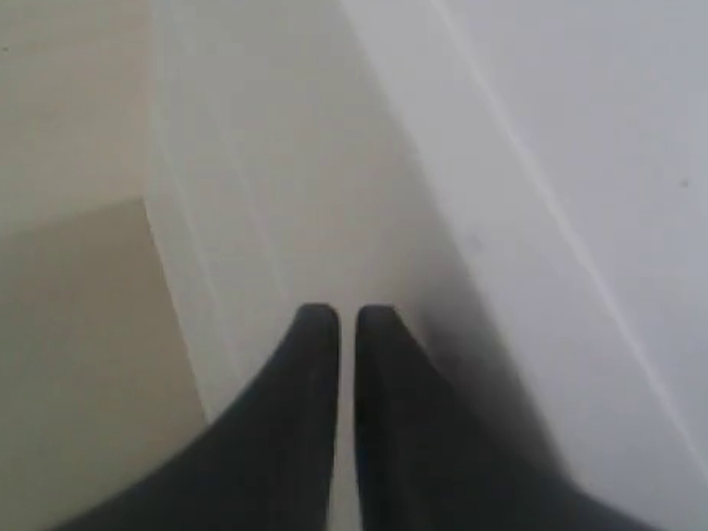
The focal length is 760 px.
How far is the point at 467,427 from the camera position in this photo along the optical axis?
81 mm

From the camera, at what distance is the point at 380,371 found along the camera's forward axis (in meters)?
0.096

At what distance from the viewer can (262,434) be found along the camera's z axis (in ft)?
0.265

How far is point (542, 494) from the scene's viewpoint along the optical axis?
0.066 m

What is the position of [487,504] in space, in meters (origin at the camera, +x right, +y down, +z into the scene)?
(0.011, 0.019, 0.064)

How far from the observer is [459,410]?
8.3 cm

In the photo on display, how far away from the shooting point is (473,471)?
7.1 centimetres

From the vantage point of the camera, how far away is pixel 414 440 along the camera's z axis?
3.06 inches

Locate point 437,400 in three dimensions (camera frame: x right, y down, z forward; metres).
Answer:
(0.009, 0.015, 0.087)

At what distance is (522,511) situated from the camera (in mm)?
62

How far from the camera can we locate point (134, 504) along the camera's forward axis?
6.8 cm
